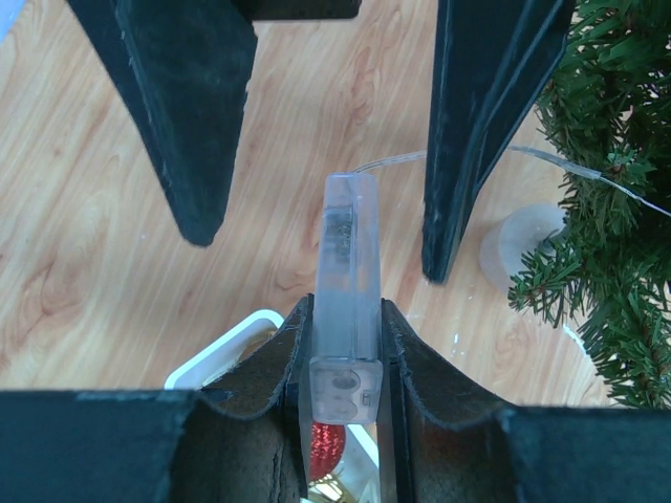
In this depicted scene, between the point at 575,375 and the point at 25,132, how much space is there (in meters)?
0.540

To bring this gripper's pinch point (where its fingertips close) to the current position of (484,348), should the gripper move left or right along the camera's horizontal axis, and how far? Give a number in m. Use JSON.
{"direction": "right", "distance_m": 0.126}

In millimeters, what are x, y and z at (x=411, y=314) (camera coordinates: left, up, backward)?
(-67, -56, -394)

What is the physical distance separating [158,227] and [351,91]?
0.219 meters

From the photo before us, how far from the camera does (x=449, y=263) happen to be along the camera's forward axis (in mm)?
114

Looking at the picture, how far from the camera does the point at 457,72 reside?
87 millimetres

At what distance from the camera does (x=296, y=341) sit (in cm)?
10.4

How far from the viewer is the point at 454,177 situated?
3.87 inches

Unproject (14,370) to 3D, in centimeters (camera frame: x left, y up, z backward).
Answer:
(26.8, -9.9, -38.3)

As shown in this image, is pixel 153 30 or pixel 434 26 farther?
pixel 434 26

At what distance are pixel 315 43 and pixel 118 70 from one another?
36.7cm

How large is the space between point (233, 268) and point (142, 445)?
0.376 metres

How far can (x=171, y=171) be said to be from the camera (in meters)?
0.127

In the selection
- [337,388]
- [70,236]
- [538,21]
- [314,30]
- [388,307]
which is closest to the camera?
[538,21]

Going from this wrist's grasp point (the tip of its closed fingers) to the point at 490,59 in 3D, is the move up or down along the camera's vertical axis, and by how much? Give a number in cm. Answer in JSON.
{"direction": "up", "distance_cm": 5.5}

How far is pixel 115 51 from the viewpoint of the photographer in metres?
0.111

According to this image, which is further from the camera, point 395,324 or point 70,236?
point 70,236

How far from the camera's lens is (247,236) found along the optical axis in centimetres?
40.7

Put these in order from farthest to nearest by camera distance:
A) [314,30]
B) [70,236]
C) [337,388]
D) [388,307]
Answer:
1. [314,30]
2. [70,236]
3. [388,307]
4. [337,388]

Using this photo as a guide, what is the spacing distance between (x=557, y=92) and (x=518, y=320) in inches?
10.60

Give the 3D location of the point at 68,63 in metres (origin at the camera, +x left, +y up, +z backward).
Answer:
(0.252, 0.178, -0.436)

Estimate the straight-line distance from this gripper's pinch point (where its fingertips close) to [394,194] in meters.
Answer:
0.280

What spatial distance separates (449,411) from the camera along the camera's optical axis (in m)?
0.066

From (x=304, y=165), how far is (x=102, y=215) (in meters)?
0.185

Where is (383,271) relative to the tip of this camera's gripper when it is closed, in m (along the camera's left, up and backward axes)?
(-0.038, 0.001, -0.253)

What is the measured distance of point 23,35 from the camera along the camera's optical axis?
44.0 centimetres

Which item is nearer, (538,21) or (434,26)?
(538,21)
